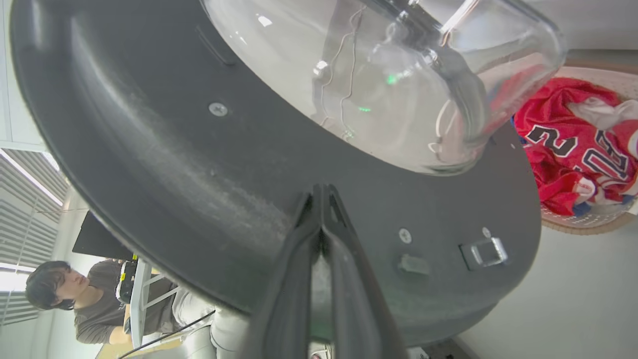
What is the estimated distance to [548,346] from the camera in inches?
16.87

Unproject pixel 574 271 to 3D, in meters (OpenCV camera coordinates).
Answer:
(0.464, 0.171, 0.420)

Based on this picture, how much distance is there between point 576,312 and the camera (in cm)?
40.8

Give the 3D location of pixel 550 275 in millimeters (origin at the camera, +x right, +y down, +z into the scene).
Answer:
(445, 190, 450)

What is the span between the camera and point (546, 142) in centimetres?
41.4

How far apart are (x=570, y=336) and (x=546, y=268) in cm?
11.9

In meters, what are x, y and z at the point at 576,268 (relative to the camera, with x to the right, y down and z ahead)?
(0.466, 0.165, 0.419)

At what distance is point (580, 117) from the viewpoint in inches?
15.42

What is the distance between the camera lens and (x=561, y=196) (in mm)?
380

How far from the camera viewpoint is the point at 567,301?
42.2 centimetres

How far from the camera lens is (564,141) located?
15.47 inches

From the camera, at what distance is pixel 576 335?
0.402m

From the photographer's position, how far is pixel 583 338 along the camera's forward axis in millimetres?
393
